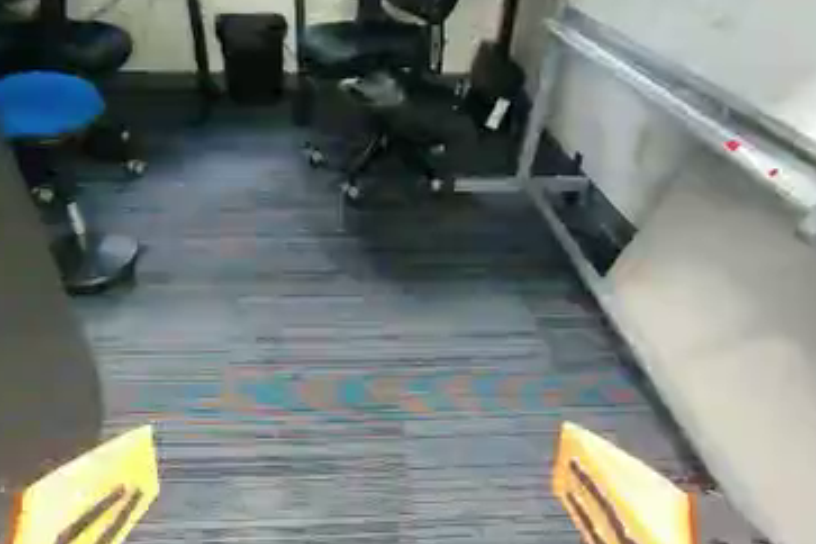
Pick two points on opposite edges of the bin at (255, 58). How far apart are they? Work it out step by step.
True size ≈ 30.7 cm
Edge pixels: (223, 58), (282, 58)
Size in pixels = 282 − 223 = 59 px
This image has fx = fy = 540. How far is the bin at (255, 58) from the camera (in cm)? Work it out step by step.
Distance from the camera = focal length × true size / size in pixels = 540 × 30.7 / 59 = 281.0 cm
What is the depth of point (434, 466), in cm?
122.0
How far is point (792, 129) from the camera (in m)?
0.907
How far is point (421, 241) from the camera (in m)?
1.919
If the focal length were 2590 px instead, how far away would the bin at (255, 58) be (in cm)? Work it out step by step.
Distance from the camera = focal length × true size / size in pixels = 2590 × 30.7 / 59 = 1347.7 cm
